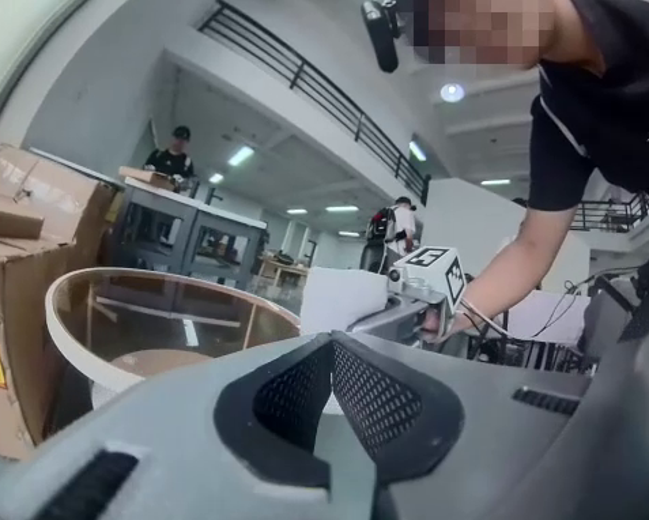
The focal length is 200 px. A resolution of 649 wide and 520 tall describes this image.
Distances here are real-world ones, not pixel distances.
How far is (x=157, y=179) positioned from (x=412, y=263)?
117.5 centimetres

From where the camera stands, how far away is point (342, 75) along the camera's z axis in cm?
294.0

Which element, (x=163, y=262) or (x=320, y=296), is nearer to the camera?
(x=320, y=296)

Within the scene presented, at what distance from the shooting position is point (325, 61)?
2679 millimetres

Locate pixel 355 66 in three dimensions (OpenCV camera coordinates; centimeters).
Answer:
(66.4, -393.2, 305.9)

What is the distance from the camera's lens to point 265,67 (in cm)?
215.9

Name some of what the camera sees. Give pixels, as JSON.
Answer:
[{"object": "table", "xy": [71, 331]}]

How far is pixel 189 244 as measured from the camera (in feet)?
3.327

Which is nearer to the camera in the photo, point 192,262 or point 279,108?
point 192,262

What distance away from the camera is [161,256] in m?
0.937

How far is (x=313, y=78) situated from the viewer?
2.599 metres

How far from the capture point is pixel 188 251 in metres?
1.016

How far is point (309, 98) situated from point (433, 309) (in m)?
3.631

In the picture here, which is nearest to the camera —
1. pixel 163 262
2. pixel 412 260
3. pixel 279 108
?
pixel 412 260

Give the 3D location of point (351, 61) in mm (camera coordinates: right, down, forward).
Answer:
(572, -3967, 2983)

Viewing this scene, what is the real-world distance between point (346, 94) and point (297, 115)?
142.5 cm

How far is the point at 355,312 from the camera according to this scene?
8.57 inches

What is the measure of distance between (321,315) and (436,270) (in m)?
0.165
